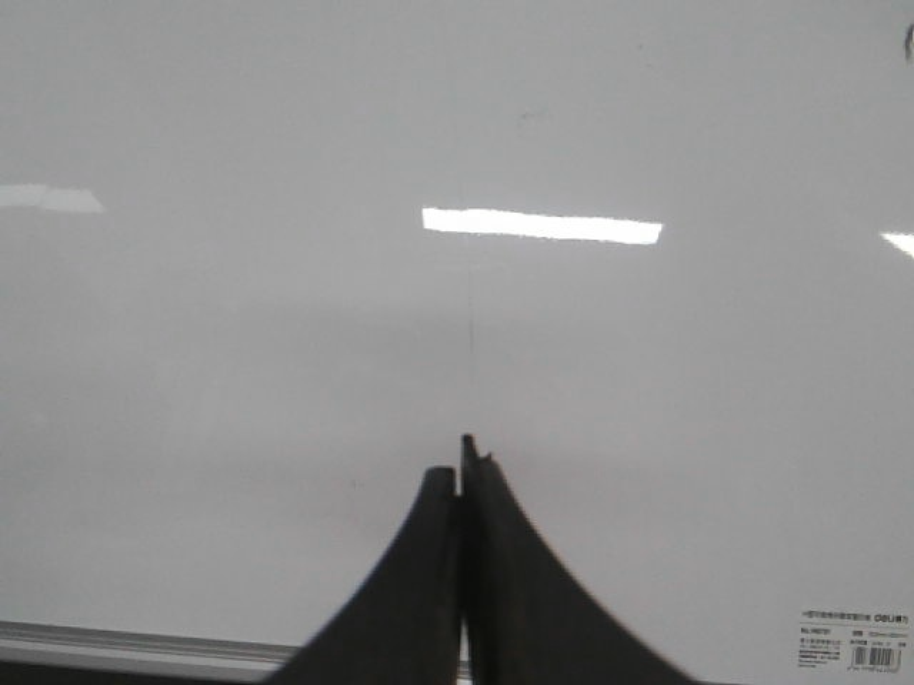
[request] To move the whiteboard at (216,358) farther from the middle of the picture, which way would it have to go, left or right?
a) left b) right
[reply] a
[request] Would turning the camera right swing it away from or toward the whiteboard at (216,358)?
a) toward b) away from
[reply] b
